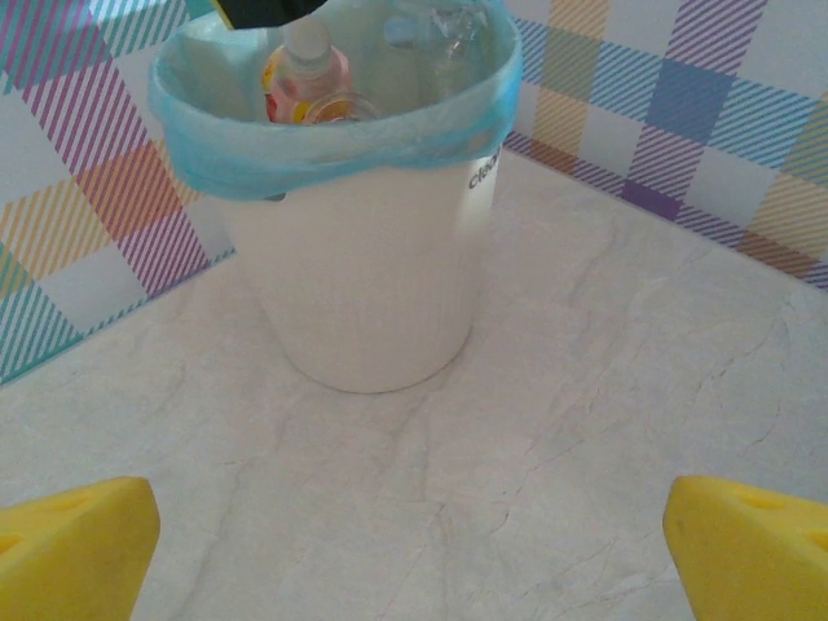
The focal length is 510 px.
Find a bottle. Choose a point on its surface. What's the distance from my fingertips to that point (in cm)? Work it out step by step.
Where the fingertips would meet: pixel (411, 504), depth ≈ 9.3 cm
Bottle: pixel (305, 70), depth ≈ 34.3 cm
Forward = object depth − fingertip depth = 34.3 − 9.3 = 25.0 cm
Right of the fingertips ≈ -6.9 cm
Down from the fingertips ≈ -20.0 cm
Distance = √(forward² + right² + down²) = √(25.0² + (-6.9)² + (-20.0)²) = 32.8 cm
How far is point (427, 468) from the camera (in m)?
0.457
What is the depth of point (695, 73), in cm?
61.1
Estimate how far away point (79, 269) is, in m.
0.566
